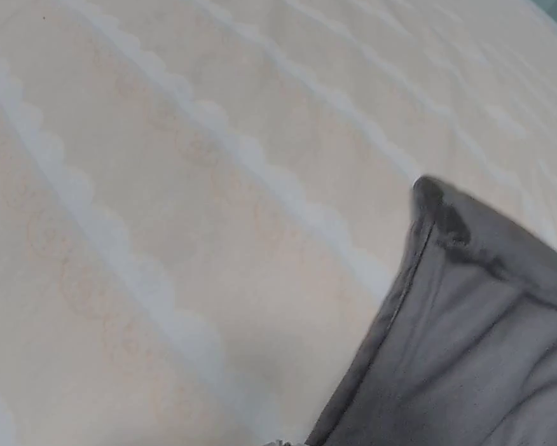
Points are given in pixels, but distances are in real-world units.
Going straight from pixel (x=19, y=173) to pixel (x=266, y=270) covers 4.8 in.
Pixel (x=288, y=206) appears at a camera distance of 6.1 in.
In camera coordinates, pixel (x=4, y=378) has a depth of 3.5 in.
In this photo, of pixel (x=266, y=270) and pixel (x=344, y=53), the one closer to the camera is pixel (x=266, y=270).
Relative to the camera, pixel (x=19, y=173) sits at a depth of 5.2 in.
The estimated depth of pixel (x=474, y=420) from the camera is 4.6 in.
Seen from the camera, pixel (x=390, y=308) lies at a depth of 5.4 in.
